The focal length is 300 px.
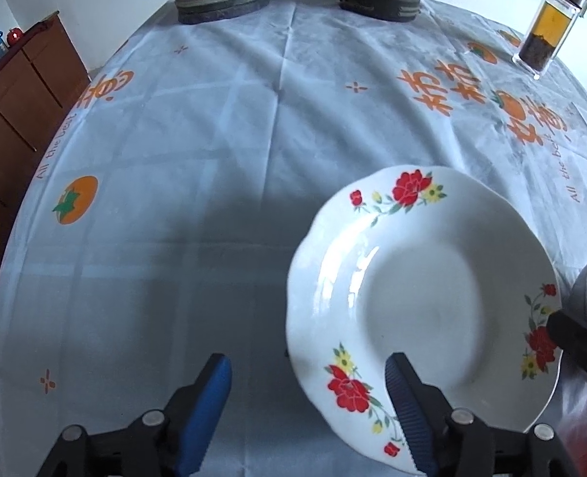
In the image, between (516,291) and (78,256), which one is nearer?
(516,291)

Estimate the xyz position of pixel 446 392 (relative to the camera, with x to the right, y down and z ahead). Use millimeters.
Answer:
(89, 87, 139)

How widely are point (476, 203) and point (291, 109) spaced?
176 millimetres

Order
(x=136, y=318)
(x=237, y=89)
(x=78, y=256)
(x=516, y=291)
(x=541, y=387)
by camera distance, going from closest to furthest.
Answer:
1. (x=541, y=387)
2. (x=516, y=291)
3. (x=136, y=318)
4. (x=78, y=256)
5. (x=237, y=89)

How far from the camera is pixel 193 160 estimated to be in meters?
0.234

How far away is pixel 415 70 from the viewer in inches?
11.52

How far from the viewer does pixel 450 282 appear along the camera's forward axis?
0.167 m

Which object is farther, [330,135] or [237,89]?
[237,89]

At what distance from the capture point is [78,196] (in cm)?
22.8

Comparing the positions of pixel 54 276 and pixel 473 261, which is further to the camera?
pixel 54 276

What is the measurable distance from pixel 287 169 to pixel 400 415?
0.185 m

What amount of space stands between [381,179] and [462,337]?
10.8 centimetres

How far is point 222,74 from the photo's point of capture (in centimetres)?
29.0

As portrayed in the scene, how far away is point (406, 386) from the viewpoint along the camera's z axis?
0.276ft

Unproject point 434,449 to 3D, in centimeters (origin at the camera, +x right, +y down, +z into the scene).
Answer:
(3.7, 5.4, 5.7)

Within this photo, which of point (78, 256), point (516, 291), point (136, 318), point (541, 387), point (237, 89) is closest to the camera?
point (541, 387)

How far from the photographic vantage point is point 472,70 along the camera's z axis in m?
0.307

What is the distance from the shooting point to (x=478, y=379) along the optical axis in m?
0.139

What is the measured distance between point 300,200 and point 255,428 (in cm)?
15.5

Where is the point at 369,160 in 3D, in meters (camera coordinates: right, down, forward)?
(0.059, -0.064, 0.229)

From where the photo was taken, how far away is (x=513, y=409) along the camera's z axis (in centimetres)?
11.5

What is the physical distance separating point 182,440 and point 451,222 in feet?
0.609

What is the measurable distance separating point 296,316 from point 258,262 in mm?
67
